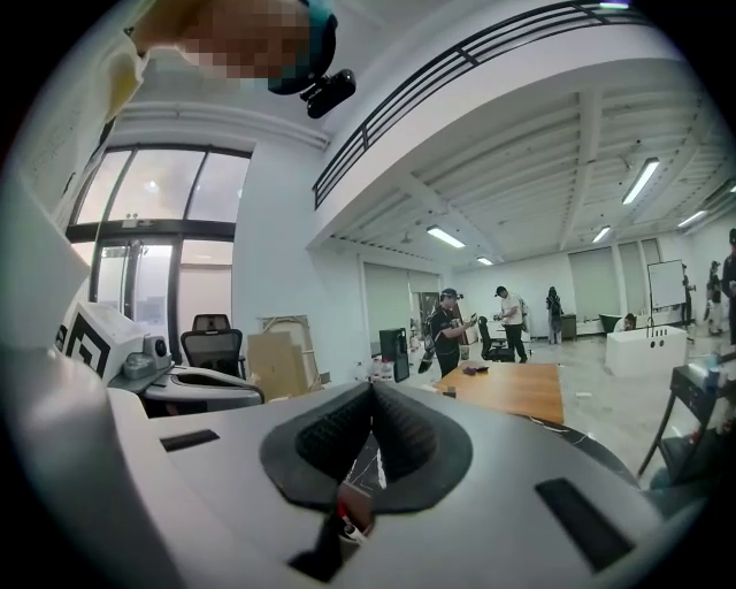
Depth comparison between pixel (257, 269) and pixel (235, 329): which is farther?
pixel (257, 269)
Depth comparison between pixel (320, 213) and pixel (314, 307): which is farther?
pixel (314, 307)
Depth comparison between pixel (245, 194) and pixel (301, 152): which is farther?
pixel (301, 152)
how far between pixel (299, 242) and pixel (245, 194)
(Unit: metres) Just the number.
1.37
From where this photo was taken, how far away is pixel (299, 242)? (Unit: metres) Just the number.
3.09
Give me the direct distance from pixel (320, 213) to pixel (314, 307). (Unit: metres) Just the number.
1.67
